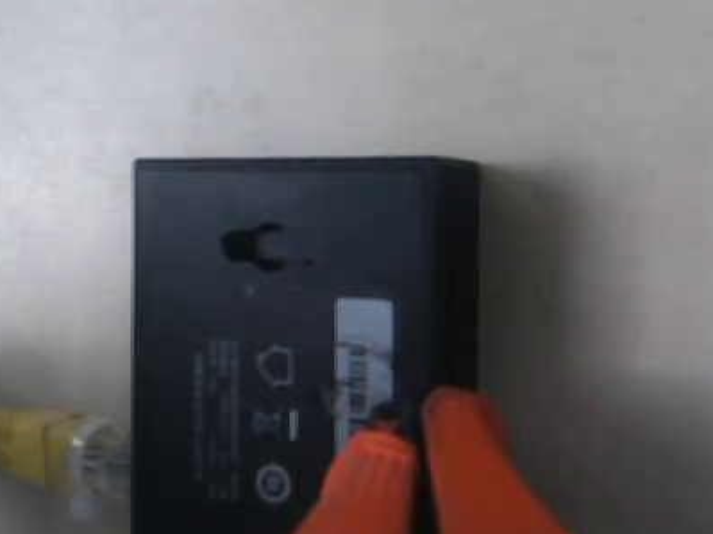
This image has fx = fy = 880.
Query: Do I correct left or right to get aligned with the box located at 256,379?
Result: left
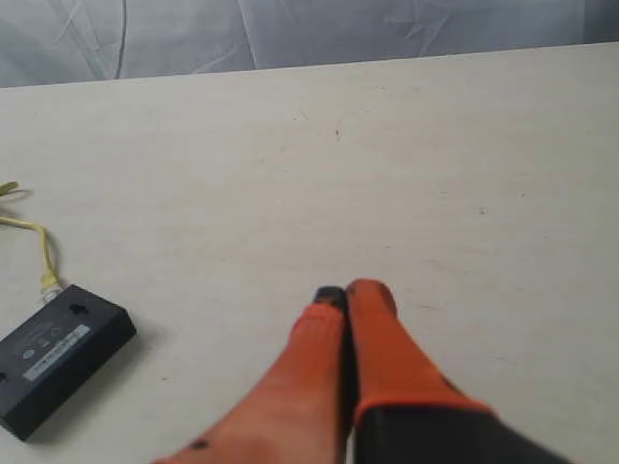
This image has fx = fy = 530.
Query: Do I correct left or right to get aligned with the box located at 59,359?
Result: left
